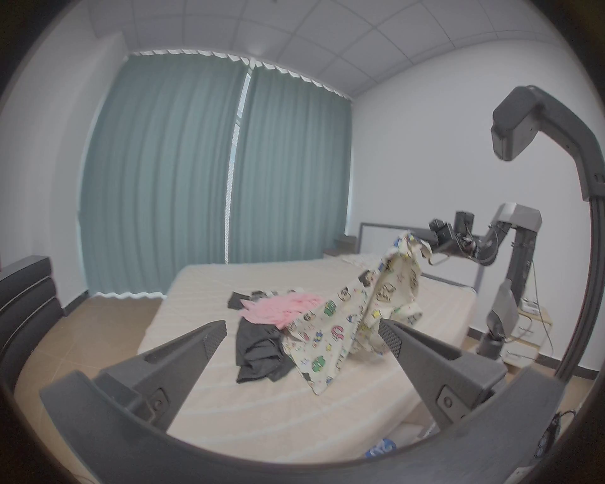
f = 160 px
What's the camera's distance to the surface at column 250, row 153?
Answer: 61.9 inches
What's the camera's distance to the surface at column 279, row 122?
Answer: 65.3 inches
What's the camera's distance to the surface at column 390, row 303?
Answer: 14.1 inches
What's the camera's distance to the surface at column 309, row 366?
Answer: 16.4 inches
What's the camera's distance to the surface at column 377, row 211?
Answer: 73.4 inches
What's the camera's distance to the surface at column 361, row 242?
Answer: 81.8 inches
